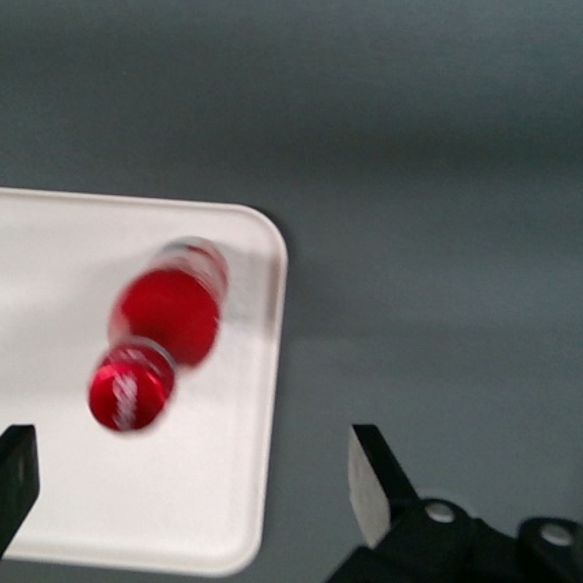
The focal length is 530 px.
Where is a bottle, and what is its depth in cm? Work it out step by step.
Position in the image: (164, 321)
Endpoints: (115, 300), (196, 365)
Apparent span = √((196 − 115)² + (365 − 300)²) = 104 px
Physical span ≈ 4.6 cm
Distance from the camera = focal length × physical span / apparent span = 530 × 4.6 / 104 = 23.4 cm
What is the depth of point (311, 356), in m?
0.360
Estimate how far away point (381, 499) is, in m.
0.106
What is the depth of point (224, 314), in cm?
35.4
